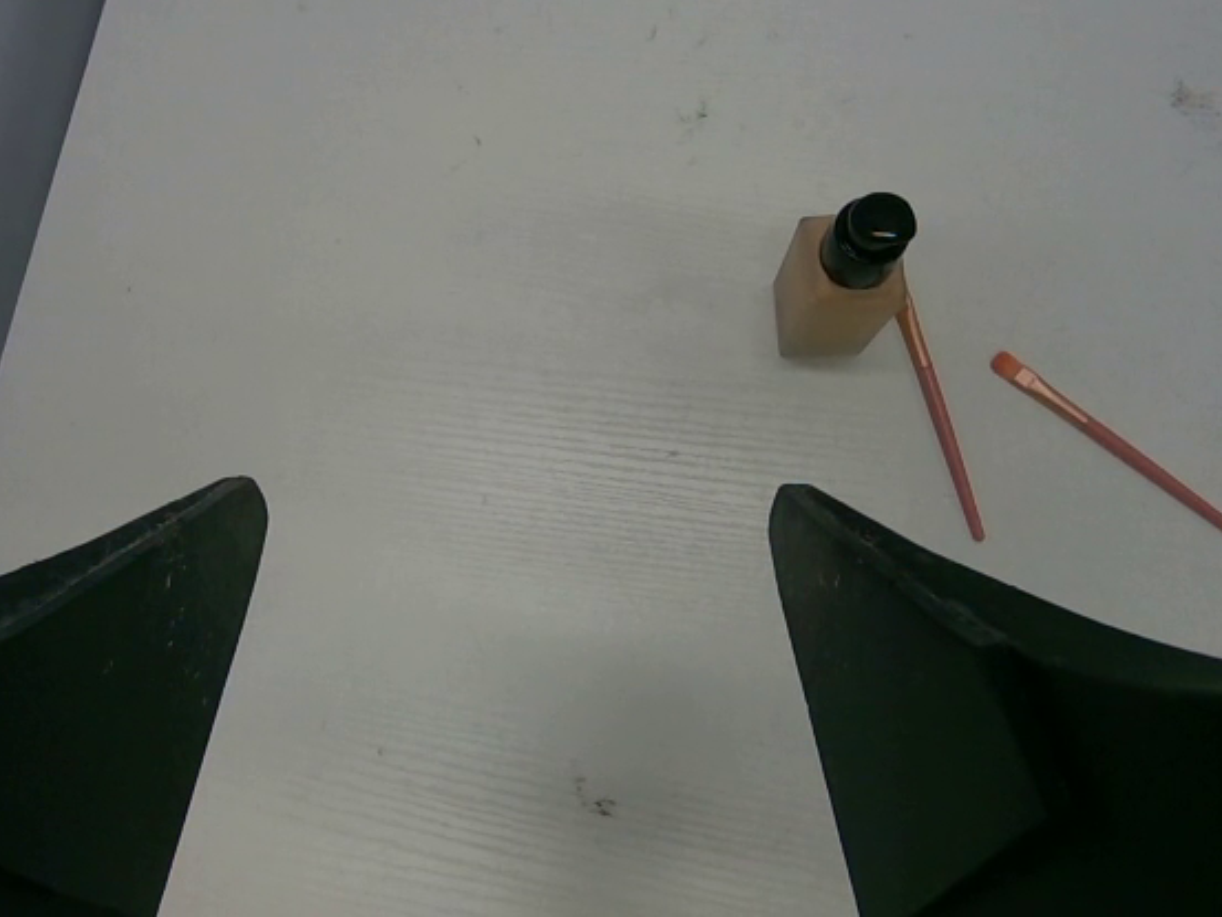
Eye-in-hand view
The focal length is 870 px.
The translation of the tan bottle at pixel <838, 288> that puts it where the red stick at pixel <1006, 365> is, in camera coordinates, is 8 cm to the right, 2 cm down and 6 cm forward.
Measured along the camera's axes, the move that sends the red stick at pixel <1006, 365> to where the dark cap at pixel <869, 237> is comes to 8 cm to the left, 3 cm up and 8 cm back.
